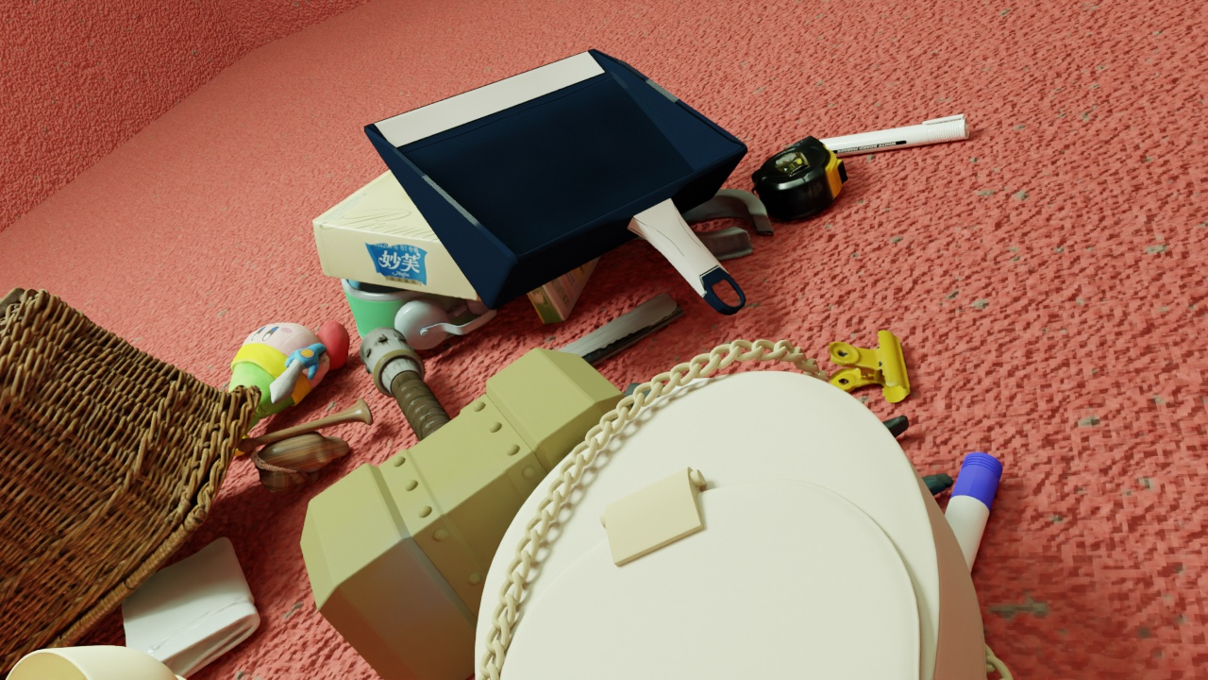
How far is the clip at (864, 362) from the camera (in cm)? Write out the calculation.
Edges: (829, 381), (909, 381)
True size across the line of sight ≈ 4.9 cm
Apparent size = 909 − 829 = 80 px
Focal length ≈ 870 px
Distance = focal length × true size ÷ apparent size = 870 × 4.9 ÷ 80 = 53.3 cm
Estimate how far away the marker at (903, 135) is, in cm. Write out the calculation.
Edges: (828, 149), (967, 125)
True size across the line of sight ≈ 11.8 cm
Apparent size = √((967 − 828)² + (149 − 125)²) = 141 px
Distance = focal length × true size ÷ apparent size = 870 × 11.8 ÷ 141 = 72.8 cm
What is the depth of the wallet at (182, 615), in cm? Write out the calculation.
Edges: (126, 646), (242, 571)
True size across the line of sight ≈ 9.6 cm
Apparent size = √((242 − 126)² + (646 − 571)²) = 138 px
Distance = focal length × true size ÷ apparent size = 870 × 9.6 ÷ 138 = 60.5 cm
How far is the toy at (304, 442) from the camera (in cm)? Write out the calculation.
Edges: (251, 461), (372, 418)
True size across the line of sight ≈ 10.2 cm
Apparent size = √((372 − 251)² + (461 − 418)²) = 128 px
Distance = focal length × true size ÷ apparent size = 870 × 10.2 ÷ 128 = 69.3 cm
